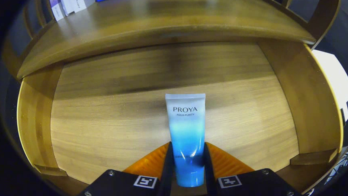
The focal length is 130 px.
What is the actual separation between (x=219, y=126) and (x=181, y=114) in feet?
0.273

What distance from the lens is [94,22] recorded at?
124 mm

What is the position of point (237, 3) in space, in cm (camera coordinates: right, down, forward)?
(9.5, -16.9, 13.6)

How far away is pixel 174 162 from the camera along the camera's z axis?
12.4 centimetres

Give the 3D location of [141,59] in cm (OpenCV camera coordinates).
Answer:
(-6.5, -8.5, 24.0)

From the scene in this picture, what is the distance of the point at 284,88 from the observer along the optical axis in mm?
184

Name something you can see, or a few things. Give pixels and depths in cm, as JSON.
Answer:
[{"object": "blue tube", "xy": [186, 132], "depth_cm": 12.5}, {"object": "open drawer", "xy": [95, 116], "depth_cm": 19.3}, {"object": "desk", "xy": [168, 19], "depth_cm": 10.9}]

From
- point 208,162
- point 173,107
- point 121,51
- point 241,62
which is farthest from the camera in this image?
point 121,51

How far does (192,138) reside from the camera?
0.410 feet

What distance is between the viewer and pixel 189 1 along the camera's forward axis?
134mm

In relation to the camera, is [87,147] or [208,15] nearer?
[208,15]

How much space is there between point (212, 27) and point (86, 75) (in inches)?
10.09

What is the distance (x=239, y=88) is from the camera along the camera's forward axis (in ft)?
0.665

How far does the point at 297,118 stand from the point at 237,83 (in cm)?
14.0

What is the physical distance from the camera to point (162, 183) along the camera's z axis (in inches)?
2.73

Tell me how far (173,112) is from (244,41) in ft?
0.851

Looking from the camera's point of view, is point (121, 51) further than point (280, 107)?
Yes

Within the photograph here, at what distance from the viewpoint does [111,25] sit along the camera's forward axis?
0.373 feet
